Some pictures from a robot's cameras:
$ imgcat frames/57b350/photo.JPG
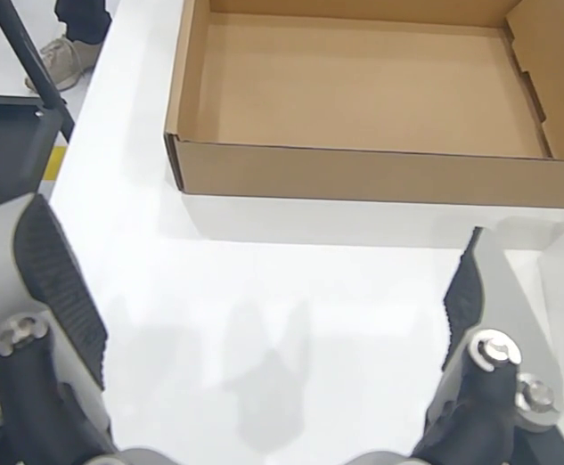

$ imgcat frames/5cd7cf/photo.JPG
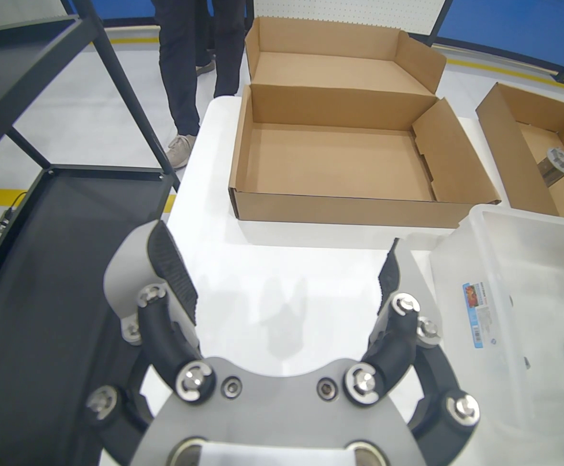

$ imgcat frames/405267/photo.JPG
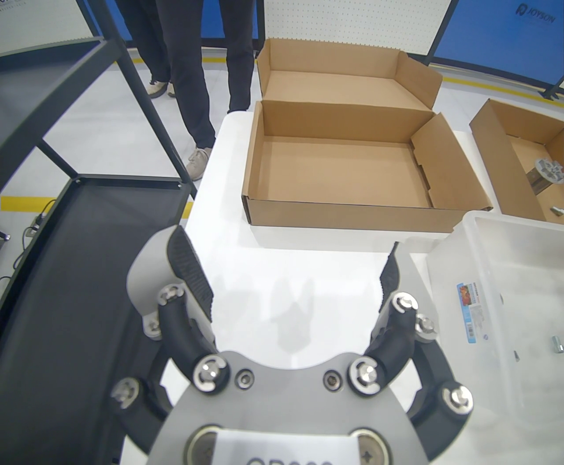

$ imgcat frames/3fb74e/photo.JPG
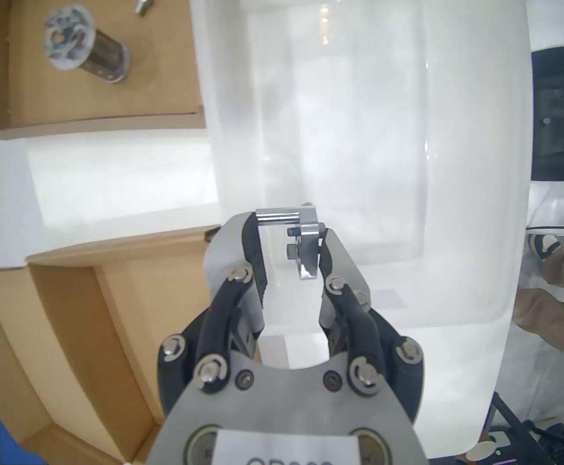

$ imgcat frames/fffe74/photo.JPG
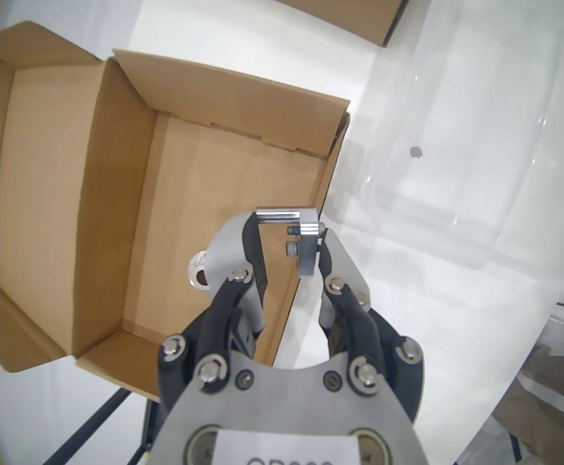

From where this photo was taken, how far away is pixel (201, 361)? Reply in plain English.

Pixel (201, 361) sits 6.3 centimeters from the camera.

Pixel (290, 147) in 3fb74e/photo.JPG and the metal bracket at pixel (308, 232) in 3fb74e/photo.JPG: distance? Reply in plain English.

A string stretched from pixel (290, 147) in 3fb74e/photo.JPG to the metal bracket at pixel (308, 232) in 3fb74e/photo.JPG would measure 12.3 centimeters.

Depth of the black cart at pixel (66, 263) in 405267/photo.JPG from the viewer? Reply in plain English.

The distance between the camera and the black cart at pixel (66, 263) in 405267/photo.JPG comes out to 48.8 centimeters.

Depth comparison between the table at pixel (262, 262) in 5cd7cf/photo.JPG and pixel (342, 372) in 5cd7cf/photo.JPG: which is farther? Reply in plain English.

For the table at pixel (262, 262) in 5cd7cf/photo.JPG versus pixel (342, 372) in 5cd7cf/photo.JPG, the deeper object is the table at pixel (262, 262) in 5cd7cf/photo.JPG.

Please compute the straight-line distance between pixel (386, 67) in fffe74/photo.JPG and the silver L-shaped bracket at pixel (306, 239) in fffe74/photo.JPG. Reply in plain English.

The segment joining pixel (386, 67) in fffe74/photo.JPG and the silver L-shaped bracket at pixel (306, 239) in fffe74/photo.JPG has a length of 21.0 centimeters.

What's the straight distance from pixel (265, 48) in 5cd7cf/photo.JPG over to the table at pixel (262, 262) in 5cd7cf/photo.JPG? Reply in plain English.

A string stretched from pixel (265, 48) in 5cd7cf/photo.JPG to the table at pixel (262, 262) in 5cd7cf/photo.JPG would measure 45.0 centimeters.

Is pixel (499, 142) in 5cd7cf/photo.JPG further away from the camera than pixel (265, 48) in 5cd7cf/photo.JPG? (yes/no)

no

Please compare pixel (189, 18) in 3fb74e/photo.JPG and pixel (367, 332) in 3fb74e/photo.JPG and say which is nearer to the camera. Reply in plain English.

Comparing pixel (189, 18) in 3fb74e/photo.JPG and pixel (367, 332) in 3fb74e/photo.JPG, the smaller distance from the camera belongs to pixel (367, 332) in 3fb74e/photo.JPG.

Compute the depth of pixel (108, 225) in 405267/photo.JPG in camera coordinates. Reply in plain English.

The distance between the lens and pixel (108, 225) in 405267/photo.JPG is 54.1 centimeters.

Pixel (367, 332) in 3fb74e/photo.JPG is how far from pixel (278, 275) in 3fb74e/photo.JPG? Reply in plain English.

The 3D distance between pixel (278, 275) in 3fb74e/photo.JPG and pixel (367, 332) in 3fb74e/photo.JPG comes to 17.4 centimeters.

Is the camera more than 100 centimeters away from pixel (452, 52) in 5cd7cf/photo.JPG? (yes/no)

yes

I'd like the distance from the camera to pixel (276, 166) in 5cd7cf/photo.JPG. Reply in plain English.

The z-distance from the camera to pixel (276, 166) in 5cd7cf/photo.JPG is 35.2 centimeters.

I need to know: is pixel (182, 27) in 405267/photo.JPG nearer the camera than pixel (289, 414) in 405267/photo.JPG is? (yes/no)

no

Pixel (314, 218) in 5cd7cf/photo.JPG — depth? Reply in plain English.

The range from the camera to pixel (314, 218) in 5cd7cf/photo.JPG is 29.5 centimeters.

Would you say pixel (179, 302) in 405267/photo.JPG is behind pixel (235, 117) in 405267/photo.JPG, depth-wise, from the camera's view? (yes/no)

no

